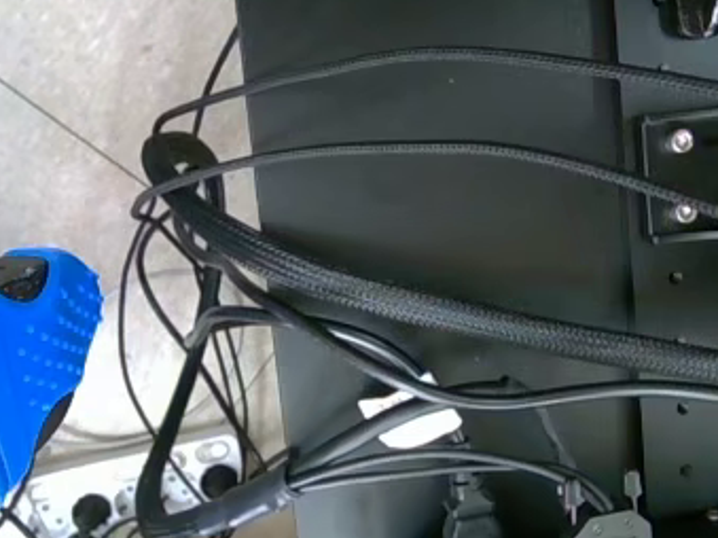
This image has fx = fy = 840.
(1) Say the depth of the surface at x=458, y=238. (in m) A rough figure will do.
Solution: Approx. 0.35 m.
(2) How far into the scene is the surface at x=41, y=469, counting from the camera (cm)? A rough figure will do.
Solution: Approx. 82 cm.
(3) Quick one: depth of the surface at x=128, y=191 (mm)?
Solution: Approx. 804 mm.
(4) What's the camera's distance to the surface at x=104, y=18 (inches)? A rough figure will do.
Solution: Approx. 31 in.
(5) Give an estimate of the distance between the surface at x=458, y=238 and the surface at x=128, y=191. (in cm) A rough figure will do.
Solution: Approx. 52 cm.
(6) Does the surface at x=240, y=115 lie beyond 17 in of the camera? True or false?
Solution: True.
